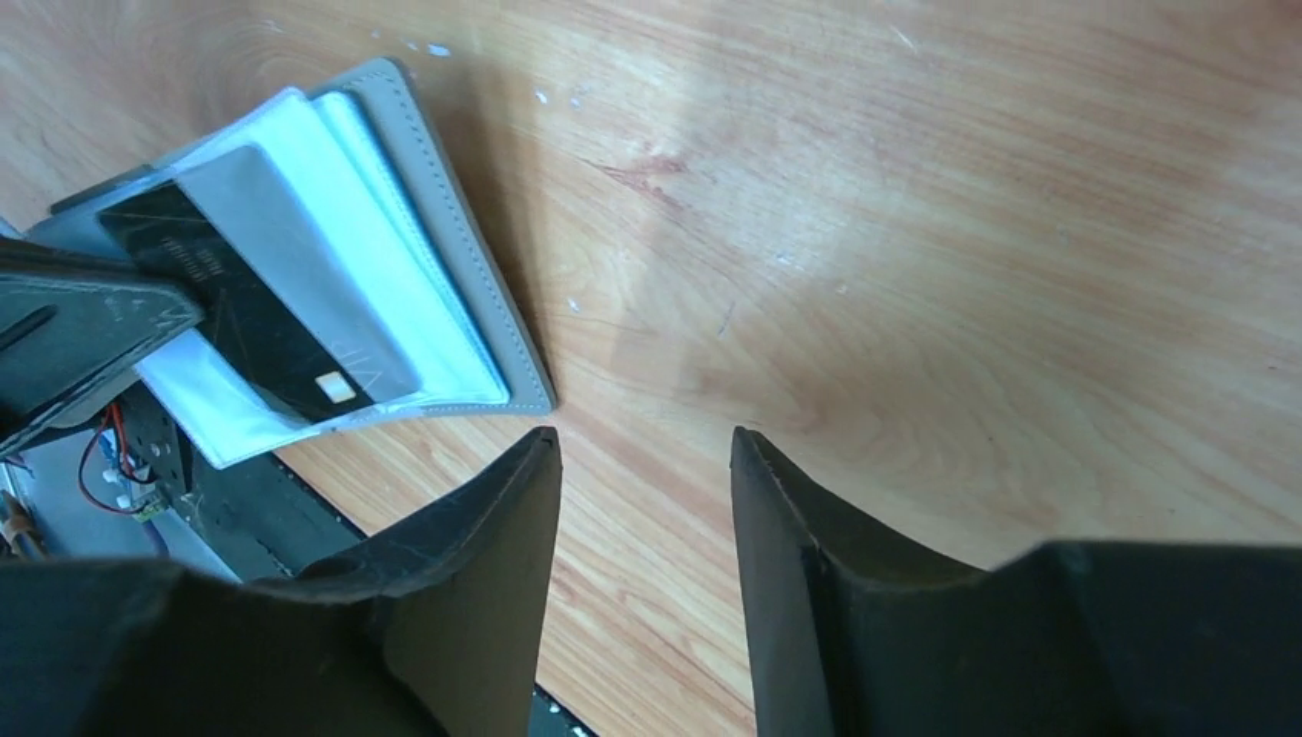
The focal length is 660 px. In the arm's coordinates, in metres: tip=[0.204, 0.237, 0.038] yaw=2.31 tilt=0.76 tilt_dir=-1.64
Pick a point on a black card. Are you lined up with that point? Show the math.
Black card: at (155, 223)
Going straight down, the gripper lands at: (682, 402)
Offset right in the image ≈ -0.139 m
Offset up in the image ≈ 0.043 m
Image right, in the arm's axes = (cos(yaw), sin(yaw)) = (cos(2.31), sin(2.31)) = (-0.674, 0.739)
Image up, in the arm's axes = (-sin(yaw), cos(yaw)) = (-0.739, -0.674)
Move = offset right · image right + offset up · image up = -0.139 · (-0.674, 0.739) + 0.043 · (-0.739, -0.674) = (0.062, -0.132) m
Goal = tip + move = (0.204, 0.237) + (0.062, -0.132) = (0.266, 0.105) m
Length of the move = √(0.062² + (-0.132)²) = 0.146 m
Lined up (within 0.02 m)? 0.146 ≥ 0.02, so no
